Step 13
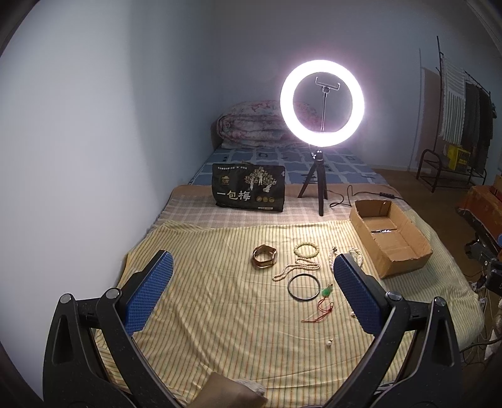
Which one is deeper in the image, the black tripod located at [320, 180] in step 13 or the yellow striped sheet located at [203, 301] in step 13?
black tripod

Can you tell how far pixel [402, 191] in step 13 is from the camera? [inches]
54.9

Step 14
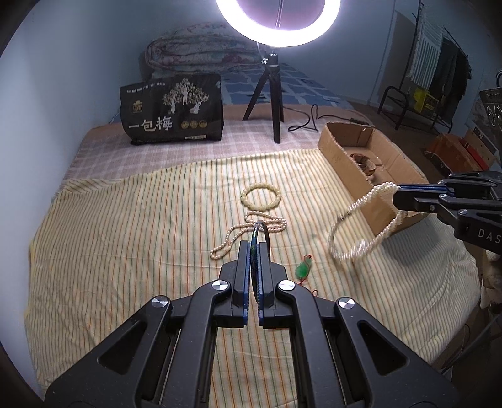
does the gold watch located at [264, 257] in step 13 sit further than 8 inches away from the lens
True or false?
true

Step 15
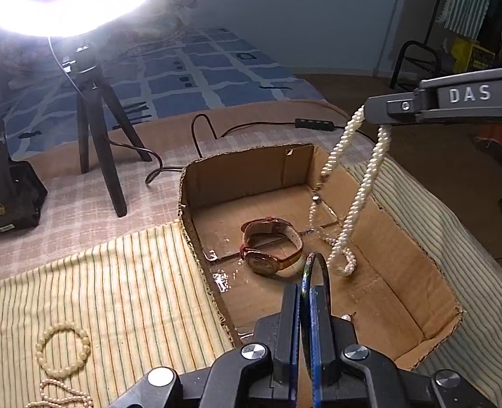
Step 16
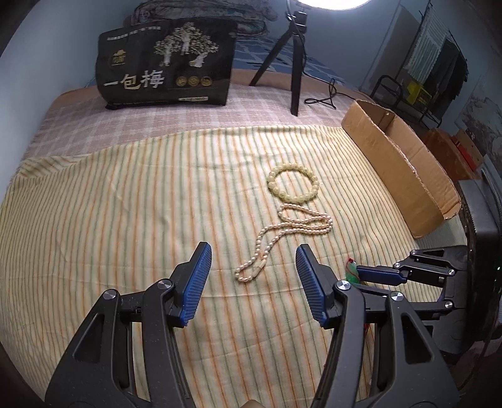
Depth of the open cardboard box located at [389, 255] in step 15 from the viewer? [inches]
10.4

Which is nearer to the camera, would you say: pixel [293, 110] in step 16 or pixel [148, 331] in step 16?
pixel [148, 331] in step 16

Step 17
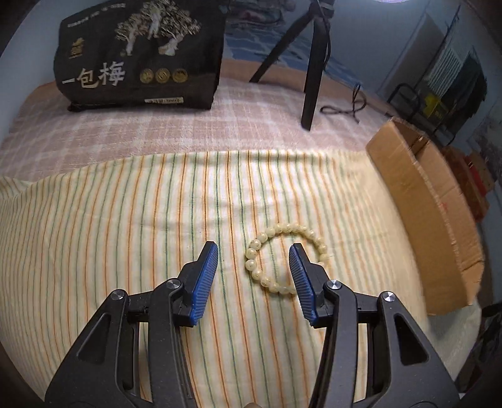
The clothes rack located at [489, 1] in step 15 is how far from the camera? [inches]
45.5

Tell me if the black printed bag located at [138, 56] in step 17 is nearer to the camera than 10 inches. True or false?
true

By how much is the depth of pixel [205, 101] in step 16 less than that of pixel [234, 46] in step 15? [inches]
28.8

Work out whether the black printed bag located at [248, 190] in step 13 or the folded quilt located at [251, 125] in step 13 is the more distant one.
folded quilt

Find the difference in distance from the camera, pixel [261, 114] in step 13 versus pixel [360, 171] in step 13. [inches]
9.7

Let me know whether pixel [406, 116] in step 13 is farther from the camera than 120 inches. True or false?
false

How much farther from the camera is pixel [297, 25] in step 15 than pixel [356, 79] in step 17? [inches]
37.6

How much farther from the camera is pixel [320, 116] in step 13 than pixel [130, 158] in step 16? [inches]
40.2

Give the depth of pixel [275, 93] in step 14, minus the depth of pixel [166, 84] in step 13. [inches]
-8.5

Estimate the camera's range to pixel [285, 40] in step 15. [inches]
62.5

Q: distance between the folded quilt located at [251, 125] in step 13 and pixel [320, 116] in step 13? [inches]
19.4

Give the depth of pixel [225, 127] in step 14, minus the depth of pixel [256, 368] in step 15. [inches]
15.1

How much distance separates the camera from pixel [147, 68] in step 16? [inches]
8.6

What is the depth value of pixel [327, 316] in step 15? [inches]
3.7

